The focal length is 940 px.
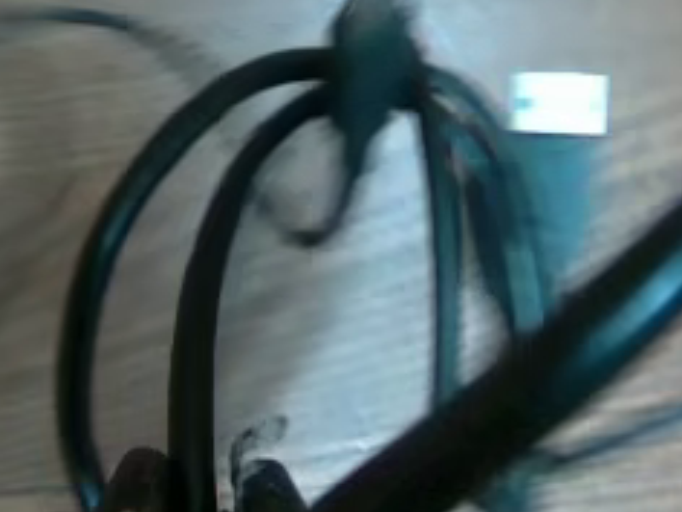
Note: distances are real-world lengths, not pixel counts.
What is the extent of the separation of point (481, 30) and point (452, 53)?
0.01 meters

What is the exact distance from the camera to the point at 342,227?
0.38m

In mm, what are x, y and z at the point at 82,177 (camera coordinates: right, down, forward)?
(-103, -31, 362)

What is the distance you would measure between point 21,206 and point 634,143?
0.24 meters

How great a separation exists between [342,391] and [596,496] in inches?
4.30

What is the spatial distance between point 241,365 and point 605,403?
0.476 feet

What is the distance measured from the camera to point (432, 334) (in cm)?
38.3

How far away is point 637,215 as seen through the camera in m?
0.39

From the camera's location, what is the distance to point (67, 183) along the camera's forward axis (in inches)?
14.24

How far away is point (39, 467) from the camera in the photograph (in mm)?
369

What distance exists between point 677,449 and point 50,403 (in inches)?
9.83

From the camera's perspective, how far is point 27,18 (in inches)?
13.96

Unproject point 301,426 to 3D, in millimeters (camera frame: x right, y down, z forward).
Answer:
(-17, 67, 381)

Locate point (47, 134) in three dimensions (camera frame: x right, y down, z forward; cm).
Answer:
(-11.7, -4.8, 35.9)

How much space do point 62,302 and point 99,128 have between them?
70 millimetres

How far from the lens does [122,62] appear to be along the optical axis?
36.1 centimetres

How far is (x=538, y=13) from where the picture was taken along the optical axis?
379mm

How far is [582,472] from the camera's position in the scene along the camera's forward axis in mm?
396
